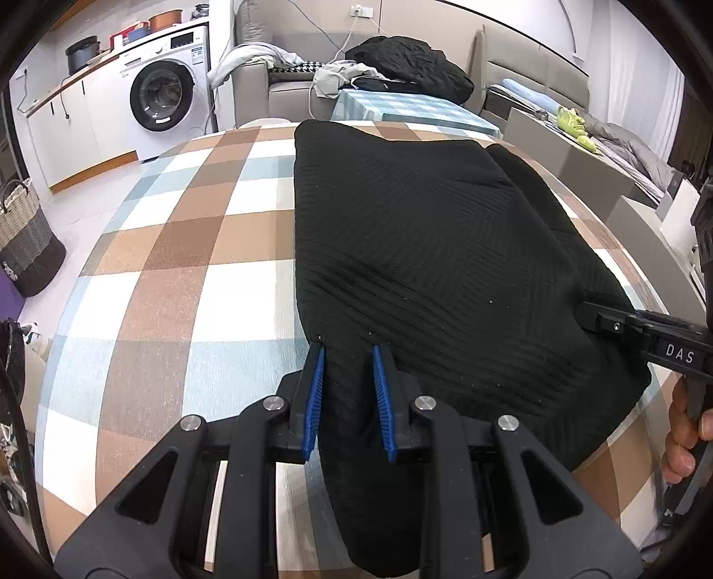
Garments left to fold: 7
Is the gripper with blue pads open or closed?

partly open

farther from camera: the spot at pixel column 350, row 287 or the checked tablecloth near column 178, row 267? Reply in plain English.

It would be the checked tablecloth near column 178, row 267.

Figure out whether the washing machine near column 164, row 93 or the blue checked cloth near column 410, row 109 is nearer the camera. Reply in plain English.

Closer: the blue checked cloth

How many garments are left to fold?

7 garments

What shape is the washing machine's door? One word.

round

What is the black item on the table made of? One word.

fabric

